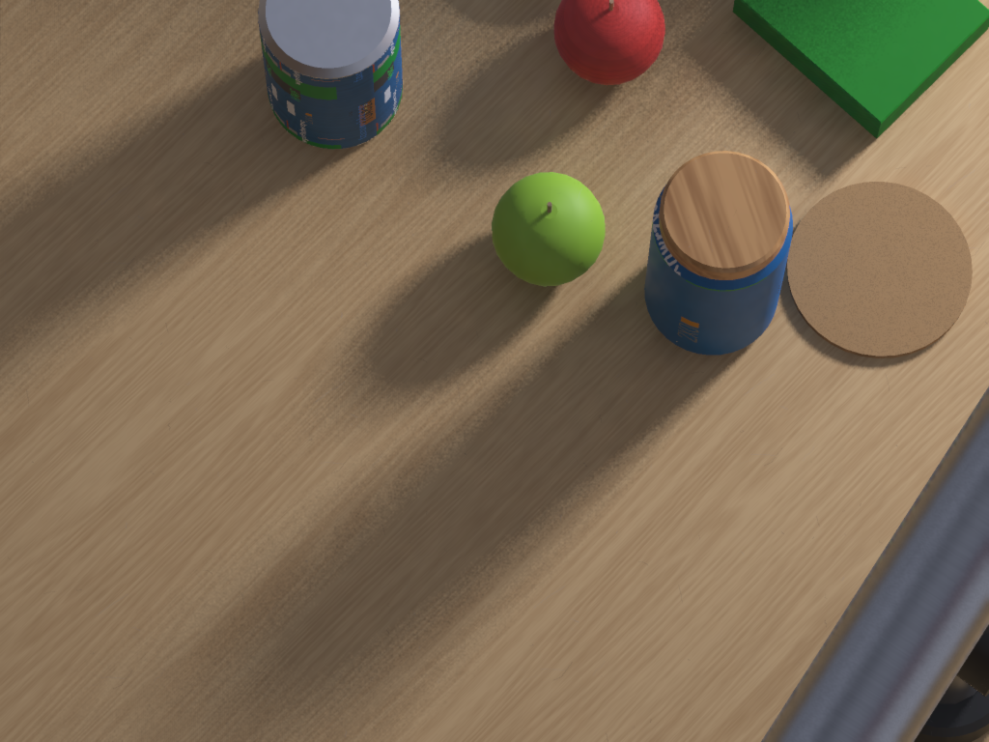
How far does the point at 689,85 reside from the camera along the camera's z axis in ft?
7.264

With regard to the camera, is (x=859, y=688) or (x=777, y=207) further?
(x=777, y=207)

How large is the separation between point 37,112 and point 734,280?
413 mm

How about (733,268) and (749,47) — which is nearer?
(733,268)

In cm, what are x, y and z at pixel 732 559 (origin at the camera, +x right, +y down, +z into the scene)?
(12.6, 10.0, 213.0)

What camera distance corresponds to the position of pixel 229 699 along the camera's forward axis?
210.6cm

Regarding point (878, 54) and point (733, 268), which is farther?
point (878, 54)

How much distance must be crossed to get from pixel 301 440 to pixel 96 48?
9.97 inches

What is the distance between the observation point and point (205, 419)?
2.153m

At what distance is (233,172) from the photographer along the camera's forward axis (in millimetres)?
2197

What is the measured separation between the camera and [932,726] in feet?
6.782

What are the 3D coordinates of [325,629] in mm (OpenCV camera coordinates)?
(-88, 136, 2117)

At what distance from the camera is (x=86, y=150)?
86.64 inches

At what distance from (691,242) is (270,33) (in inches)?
9.84

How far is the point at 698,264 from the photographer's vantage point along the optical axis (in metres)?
2.043

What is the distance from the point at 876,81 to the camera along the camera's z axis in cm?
218.9

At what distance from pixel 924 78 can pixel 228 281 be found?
1.290 ft

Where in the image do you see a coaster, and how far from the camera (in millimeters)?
(879, 270), 2177 millimeters
